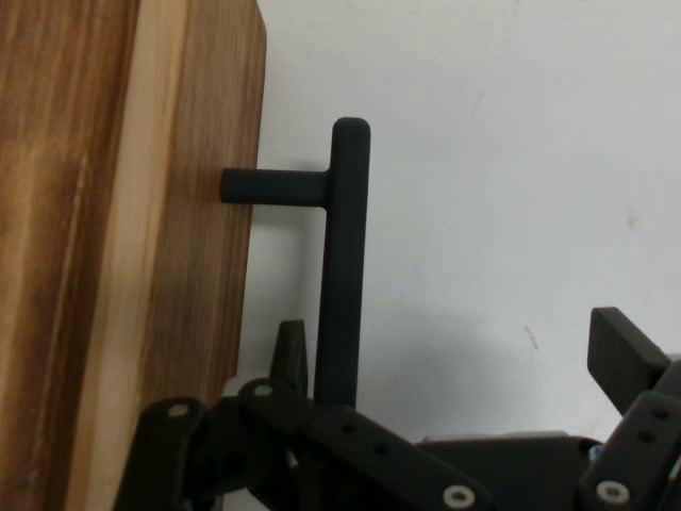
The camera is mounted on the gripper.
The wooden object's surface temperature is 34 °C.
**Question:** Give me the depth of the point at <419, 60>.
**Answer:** 30.8 cm

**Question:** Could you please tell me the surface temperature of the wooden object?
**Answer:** The surface temperature of the wooden object is 34 °C.

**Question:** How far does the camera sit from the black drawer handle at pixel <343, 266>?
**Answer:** 22.7 cm

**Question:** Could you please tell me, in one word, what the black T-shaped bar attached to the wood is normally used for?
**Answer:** Pulling

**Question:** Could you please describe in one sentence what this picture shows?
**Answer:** A black robot gripper is next to a black bar handle attached to a brown wooden object, with a white surface behind them.

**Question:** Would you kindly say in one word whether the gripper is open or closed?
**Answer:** Open

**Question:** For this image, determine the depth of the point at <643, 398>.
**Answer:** 12.0 cm

